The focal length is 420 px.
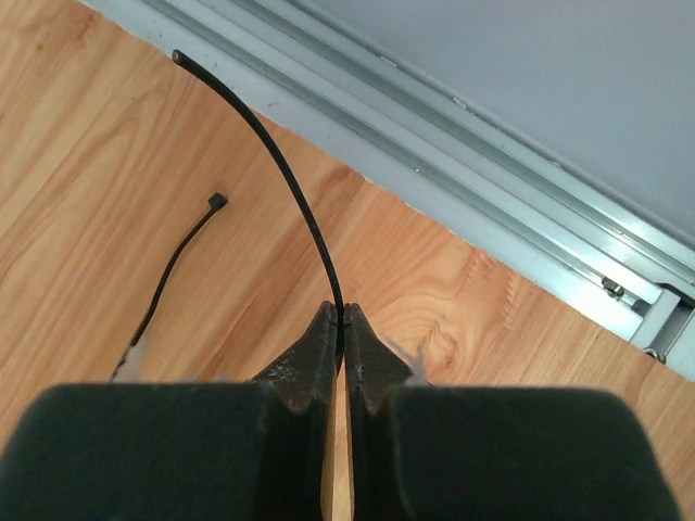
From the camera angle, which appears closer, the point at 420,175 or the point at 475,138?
the point at 420,175

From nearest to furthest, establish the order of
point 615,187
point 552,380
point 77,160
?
1. point 552,380
2. point 77,160
3. point 615,187

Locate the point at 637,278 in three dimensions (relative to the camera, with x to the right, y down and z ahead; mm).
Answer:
(157, 11, 224)

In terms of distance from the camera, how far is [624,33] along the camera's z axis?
223 mm

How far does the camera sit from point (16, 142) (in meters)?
0.23

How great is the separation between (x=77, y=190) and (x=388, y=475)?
0.25m

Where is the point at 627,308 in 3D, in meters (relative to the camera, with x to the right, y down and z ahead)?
(0.151, 0.027, 0.223)

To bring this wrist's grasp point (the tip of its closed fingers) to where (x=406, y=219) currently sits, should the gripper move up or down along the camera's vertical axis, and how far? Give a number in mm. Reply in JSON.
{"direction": "up", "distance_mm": 39}

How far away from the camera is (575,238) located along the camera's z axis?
8.90 inches

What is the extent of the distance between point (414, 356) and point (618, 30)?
20.5cm

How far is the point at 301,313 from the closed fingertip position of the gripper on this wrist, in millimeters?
69

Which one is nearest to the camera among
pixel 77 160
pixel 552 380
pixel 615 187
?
pixel 552 380

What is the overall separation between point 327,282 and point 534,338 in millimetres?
106

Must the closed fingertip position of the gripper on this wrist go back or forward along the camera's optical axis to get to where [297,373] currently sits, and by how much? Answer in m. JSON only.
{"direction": "back", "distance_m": 0.063}

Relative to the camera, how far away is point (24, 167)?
230mm

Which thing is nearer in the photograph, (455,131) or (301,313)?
(301,313)

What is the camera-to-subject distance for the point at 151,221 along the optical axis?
224 millimetres

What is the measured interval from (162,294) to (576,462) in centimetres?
22.2

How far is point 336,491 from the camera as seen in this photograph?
4.06 inches

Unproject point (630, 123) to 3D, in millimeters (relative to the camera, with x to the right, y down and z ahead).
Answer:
(164, -77, 240)

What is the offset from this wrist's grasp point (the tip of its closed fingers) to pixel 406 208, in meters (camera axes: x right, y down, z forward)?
(0.038, -0.044, 0.065)

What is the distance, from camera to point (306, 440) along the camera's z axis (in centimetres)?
4.7

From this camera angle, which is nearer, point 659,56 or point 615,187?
point 659,56

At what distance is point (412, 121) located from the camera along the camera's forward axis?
0.861 ft

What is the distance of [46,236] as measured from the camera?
228mm

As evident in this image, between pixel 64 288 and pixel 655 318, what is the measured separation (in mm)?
316

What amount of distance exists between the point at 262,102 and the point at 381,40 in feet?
0.30
